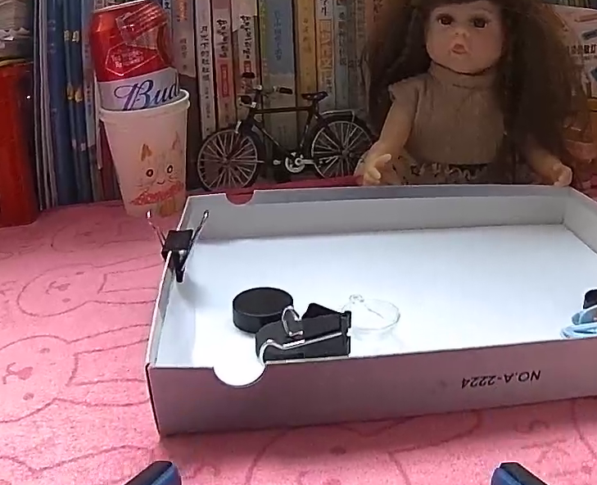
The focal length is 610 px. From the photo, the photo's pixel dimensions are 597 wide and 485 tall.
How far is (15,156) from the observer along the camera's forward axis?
504mm

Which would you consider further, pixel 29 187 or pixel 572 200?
pixel 29 187

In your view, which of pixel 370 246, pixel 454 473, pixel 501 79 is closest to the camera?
pixel 454 473

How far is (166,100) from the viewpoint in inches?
18.83

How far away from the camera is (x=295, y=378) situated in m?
0.24

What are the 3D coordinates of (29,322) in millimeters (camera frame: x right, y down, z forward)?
(-163, 44, 343)

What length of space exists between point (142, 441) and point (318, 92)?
1.380 feet

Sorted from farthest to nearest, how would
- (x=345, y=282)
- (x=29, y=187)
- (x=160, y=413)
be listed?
(x=29, y=187) > (x=345, y=282) > (x=160, y=413)

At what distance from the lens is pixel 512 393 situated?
0.25 metres

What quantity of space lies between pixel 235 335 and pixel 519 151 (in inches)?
12.34

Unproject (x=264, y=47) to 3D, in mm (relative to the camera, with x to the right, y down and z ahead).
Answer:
(-35, -190, 573)

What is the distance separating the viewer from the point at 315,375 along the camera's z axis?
23.6cm

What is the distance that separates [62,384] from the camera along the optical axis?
0.28m

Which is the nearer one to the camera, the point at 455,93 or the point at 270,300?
the point at 270,300

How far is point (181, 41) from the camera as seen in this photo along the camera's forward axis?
548mm

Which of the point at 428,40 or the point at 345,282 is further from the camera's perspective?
the point at 428,40

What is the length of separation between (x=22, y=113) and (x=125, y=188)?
0.13m

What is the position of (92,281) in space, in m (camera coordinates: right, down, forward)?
(-0.139, 0.023, 0.396)

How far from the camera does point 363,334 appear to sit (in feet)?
1.02

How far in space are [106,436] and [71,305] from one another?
13.8cm

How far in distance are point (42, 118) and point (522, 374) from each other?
1.532ft

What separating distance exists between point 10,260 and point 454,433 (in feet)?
1.19

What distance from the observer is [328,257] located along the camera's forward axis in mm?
411
